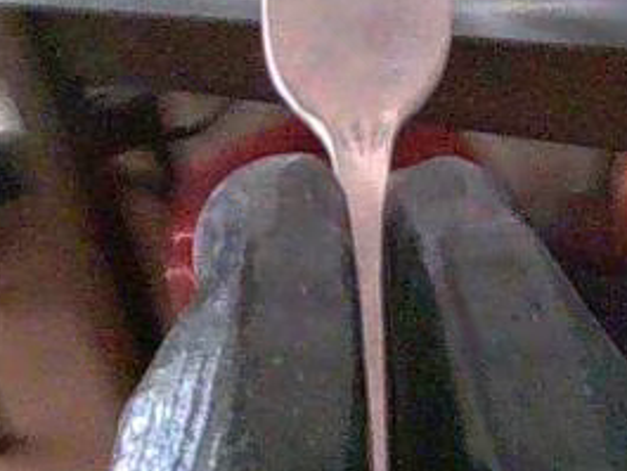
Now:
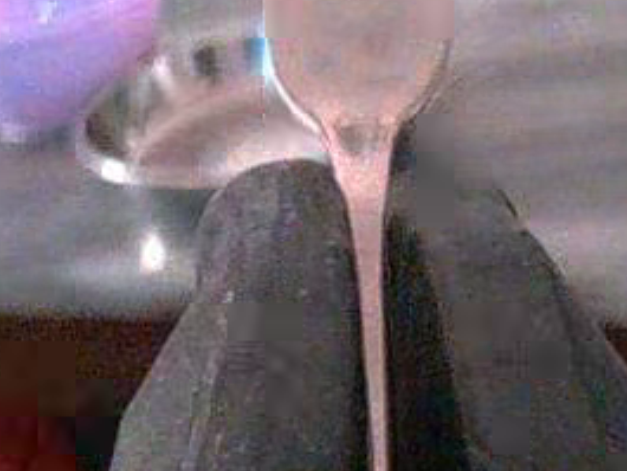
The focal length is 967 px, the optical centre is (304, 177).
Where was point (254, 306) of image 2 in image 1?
on the gripper
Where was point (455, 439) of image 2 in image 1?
on the gripper
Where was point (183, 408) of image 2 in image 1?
on the gripper
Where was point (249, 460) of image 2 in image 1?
on the gripper
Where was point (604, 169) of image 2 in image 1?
out of view
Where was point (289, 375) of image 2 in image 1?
on the gripper
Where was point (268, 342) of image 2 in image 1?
on the gripper
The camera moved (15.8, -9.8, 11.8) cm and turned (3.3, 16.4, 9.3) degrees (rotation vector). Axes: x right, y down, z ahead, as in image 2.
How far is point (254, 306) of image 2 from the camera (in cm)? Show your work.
Match in image 1: it moves with the camera, so can't triangulate
Estimated depth ≈ 7.0 cm
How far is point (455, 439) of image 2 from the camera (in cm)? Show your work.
Match in image 1: it moves with the camera, so can't triangulate
Estimated depth ≈ 6.2 cm
